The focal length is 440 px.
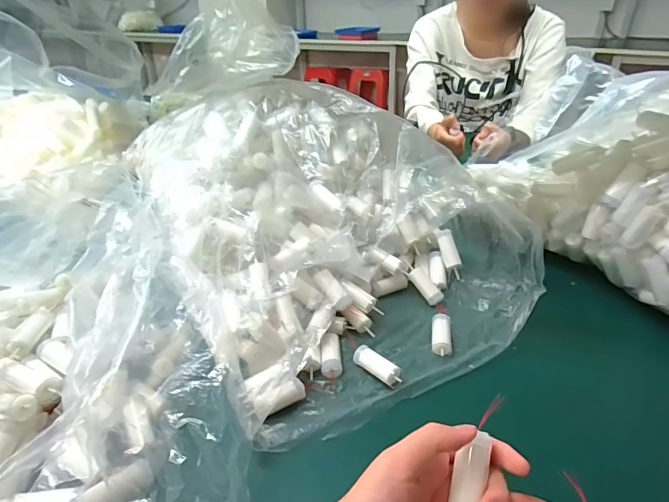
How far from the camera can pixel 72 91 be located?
0.801 meters

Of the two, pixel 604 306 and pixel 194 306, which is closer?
pixel 194 306

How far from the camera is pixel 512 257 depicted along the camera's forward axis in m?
0.517

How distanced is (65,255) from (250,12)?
761mm

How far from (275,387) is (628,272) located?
0.413 m

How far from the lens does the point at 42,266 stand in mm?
459

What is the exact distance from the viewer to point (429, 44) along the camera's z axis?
3.886 feet

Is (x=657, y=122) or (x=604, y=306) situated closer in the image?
(x=657, y=122)

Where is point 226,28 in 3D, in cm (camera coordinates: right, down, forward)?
(-24.7, -51.0, 100.9)

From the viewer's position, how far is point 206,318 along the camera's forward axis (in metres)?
0.385

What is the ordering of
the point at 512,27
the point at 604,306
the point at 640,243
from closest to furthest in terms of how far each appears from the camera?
1. the point at 640,243
2. the point at 604,306
3. the point at 512,27

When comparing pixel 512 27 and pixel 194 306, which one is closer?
pixel 194 306

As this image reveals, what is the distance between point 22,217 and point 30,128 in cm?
52.3

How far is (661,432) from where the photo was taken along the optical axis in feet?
1.353

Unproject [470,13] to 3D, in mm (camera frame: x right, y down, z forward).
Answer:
(352, -615, 1134)

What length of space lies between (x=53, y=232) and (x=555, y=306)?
1.938 feet

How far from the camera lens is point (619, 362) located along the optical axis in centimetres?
47.7

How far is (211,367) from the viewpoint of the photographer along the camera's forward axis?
363 mm

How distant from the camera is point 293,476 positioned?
1.244ft

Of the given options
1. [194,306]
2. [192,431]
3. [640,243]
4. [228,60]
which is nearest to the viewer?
[192,431]

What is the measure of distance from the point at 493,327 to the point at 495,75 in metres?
0.934

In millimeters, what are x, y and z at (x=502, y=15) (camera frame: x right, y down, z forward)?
(427, -599, 1117)

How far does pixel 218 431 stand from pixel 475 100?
1.164 meters
